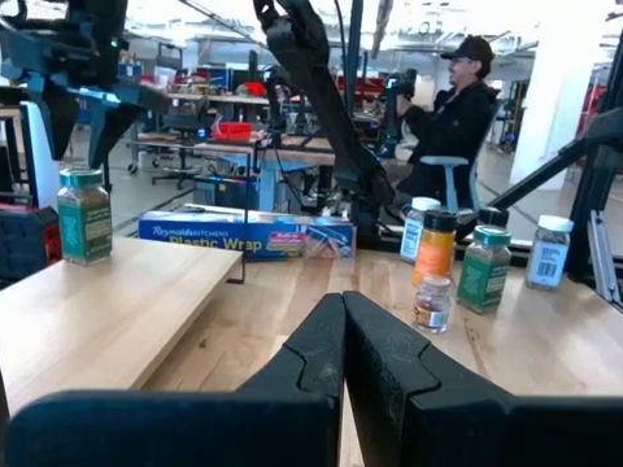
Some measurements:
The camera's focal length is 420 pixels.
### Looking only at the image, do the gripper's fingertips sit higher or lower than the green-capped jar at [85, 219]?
Lower.

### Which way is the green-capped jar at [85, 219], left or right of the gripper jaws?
left

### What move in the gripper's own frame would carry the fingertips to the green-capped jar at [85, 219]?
Left: 25.5 centimeters, down: 8.8 centimeters, forward: 35.5 centimeters.

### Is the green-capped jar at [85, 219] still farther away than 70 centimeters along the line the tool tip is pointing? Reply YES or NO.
NO.

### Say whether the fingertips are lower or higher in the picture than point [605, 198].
Lower.

